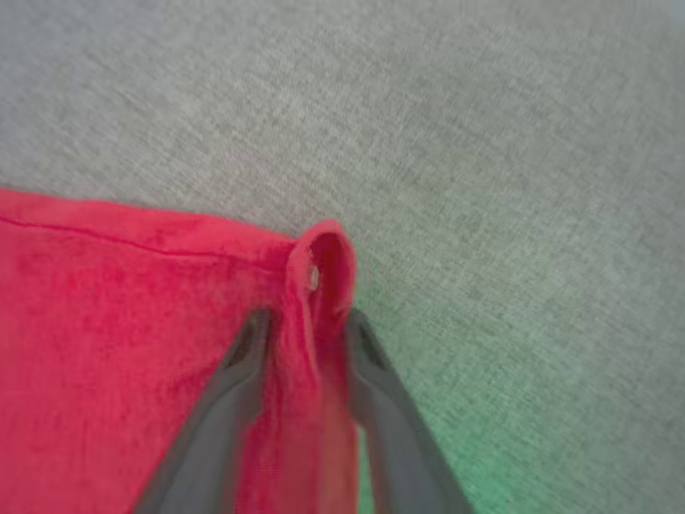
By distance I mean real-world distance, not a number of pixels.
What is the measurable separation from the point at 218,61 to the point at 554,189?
110 mm

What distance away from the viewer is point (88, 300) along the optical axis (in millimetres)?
84

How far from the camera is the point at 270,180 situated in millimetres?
100

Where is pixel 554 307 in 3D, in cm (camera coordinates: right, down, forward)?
(6.0, 1.4, 10.8)

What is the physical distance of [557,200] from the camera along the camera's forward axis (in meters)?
0.11

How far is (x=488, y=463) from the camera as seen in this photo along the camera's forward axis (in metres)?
0.10

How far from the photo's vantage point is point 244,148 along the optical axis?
0.328ft

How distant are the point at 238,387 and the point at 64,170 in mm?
82

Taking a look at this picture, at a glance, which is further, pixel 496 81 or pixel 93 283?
pixel 496 81

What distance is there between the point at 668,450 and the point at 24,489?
0.575 ft

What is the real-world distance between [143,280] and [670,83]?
186 millimetres

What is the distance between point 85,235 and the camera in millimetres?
85

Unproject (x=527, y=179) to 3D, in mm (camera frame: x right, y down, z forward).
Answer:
(56, -23, 113)

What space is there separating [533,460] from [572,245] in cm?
6.2

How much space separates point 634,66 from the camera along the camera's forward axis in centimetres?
12.9

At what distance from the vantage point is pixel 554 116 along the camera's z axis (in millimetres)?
119

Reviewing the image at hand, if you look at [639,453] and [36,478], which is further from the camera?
[639,453]

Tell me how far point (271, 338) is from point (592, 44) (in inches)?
5.76

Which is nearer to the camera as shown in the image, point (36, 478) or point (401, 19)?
point (36, 478)

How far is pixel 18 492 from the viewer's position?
0.246 feet

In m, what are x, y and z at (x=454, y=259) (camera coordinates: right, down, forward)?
(0.032, 0.001, 0.105)
